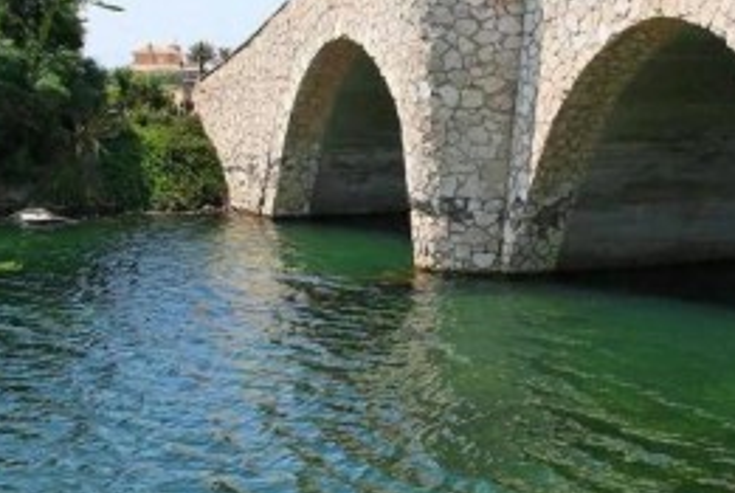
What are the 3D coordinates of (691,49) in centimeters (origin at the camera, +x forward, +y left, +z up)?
(1964, -436, 265)

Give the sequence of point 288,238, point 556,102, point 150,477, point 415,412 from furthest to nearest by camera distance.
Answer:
point 288,238
point 556,102
point 415,412
point 150,477

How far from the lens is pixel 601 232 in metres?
22.4

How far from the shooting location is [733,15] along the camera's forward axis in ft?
53.2

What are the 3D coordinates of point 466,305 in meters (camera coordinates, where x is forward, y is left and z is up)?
(19.65, -1.33, -0.80)

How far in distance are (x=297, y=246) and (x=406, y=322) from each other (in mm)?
8815

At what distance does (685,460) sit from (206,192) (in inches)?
943

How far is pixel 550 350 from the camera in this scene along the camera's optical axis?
16540 millimetres

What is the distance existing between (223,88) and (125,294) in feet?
45.6

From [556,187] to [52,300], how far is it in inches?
291

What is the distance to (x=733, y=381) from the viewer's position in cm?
1504

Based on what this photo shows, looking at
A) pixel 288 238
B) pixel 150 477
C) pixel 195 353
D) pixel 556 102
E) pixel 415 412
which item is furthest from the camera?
pixel 288 238

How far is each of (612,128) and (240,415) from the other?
948cm

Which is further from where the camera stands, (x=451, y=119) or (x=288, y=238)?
(x=288, y=238)

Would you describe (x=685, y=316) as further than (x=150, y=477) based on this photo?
Yes

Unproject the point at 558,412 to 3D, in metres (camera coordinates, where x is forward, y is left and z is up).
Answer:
(13.66, -1.80, -1.56)

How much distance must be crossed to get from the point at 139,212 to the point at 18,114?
355cm

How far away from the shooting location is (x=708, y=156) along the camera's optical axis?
22.6 meters

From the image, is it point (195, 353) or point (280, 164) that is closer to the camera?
point (195, 353)

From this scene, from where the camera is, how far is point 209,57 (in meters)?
50.4

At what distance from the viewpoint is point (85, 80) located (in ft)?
110

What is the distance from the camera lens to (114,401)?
14.2 metres

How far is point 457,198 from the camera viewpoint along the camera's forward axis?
22.1 m
